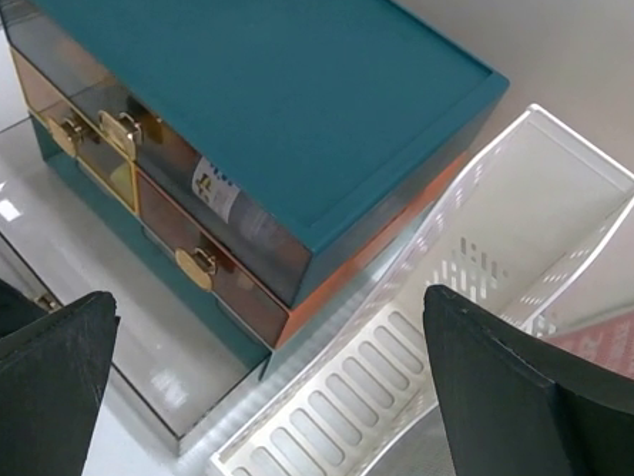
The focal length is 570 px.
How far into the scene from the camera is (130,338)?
1.633 ft

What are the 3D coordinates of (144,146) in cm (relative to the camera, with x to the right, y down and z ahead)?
(-11.7, -6.2, 37.6)

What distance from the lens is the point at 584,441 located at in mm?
71

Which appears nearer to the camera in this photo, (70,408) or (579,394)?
(579,394)

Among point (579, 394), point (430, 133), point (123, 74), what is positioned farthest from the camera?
point (430, 133)

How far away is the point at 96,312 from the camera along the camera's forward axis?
131mm

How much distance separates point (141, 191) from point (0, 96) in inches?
12.37

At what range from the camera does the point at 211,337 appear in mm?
515

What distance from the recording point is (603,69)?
42.8 centimetres

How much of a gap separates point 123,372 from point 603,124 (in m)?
0.446

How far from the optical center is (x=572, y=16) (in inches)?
16.55

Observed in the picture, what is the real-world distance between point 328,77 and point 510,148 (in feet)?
0.436

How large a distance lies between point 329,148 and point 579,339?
0.226 metres

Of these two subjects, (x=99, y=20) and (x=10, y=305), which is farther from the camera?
(x=10, y=305)

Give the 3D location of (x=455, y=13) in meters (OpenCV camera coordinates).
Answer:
(0.117, -0.191, 0.480)

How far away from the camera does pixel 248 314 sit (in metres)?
0.417

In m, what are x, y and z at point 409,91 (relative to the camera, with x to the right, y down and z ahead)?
(0.065, -0.103, 0.401)

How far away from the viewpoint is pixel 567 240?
39.7 cm

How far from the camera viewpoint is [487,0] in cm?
45.5

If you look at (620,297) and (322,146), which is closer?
(322,146)

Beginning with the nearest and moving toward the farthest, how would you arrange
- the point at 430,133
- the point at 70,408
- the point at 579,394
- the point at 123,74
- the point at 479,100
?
the point at 579,394
the point at 70,408
the point at 123,74
the point at 430,133
the point at 479,100

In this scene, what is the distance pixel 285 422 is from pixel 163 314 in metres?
0.148

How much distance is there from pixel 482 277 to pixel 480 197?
0.270 feet
